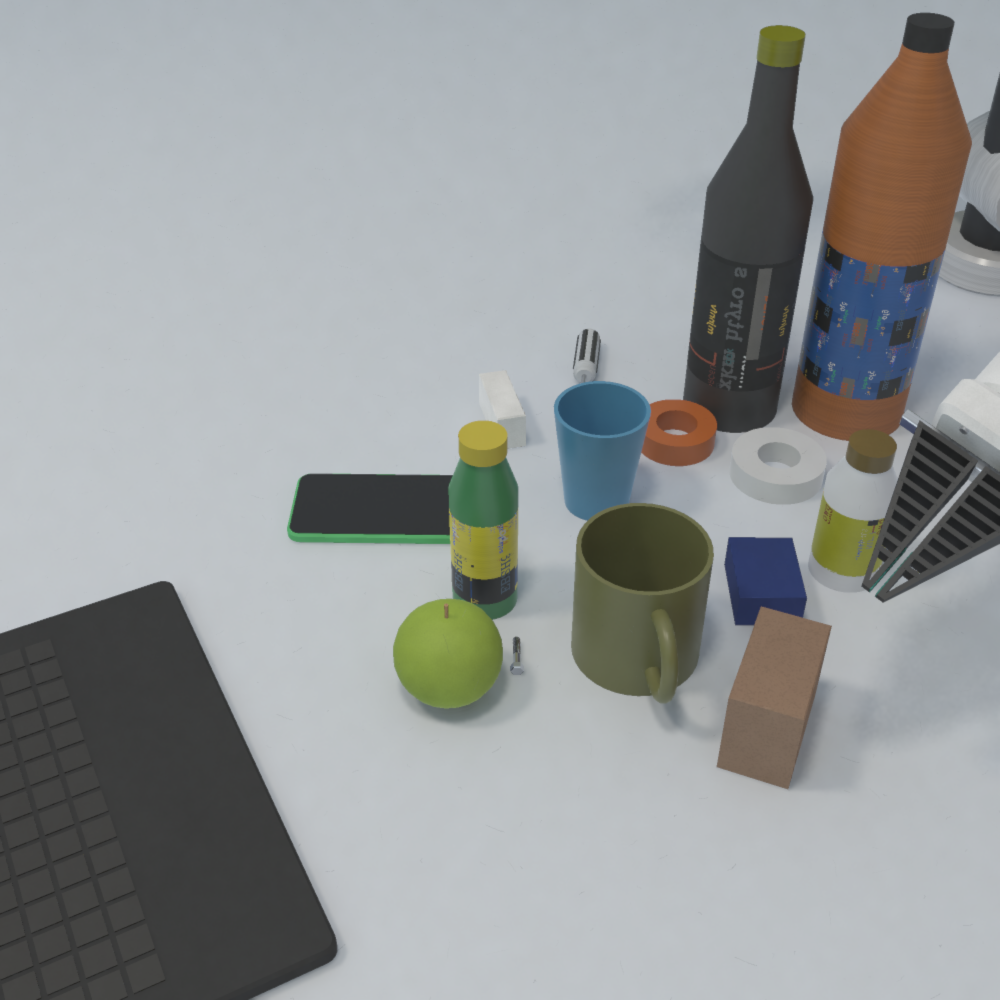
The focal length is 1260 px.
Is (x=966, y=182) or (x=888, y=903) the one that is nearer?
(x=888, y=903)

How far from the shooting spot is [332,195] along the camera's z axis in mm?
1308

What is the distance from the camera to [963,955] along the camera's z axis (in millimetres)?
651

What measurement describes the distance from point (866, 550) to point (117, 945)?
0.514 meters

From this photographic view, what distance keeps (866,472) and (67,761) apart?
51.8 centimetres

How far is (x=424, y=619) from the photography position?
2.468 ft

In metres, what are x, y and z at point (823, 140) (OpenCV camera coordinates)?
(0.363, -0.403, 1.409)

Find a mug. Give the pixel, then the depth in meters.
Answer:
[634, 619], 0.742 meters

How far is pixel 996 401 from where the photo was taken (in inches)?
25.58

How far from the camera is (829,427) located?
3.229 feet

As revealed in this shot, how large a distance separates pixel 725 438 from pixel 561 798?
0.371 m

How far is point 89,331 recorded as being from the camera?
1.109m

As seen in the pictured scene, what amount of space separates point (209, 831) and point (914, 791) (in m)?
0.403

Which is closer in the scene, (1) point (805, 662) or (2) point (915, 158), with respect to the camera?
(1) point (805, 662)

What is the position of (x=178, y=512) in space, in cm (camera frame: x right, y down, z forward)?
(-23.5, 0.9, 92.1)

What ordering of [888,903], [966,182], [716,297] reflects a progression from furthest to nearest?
1. [966,182]
2. [716,297]
3. [888,903]

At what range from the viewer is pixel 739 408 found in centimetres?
97.8

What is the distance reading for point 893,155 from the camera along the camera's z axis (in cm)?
83.8
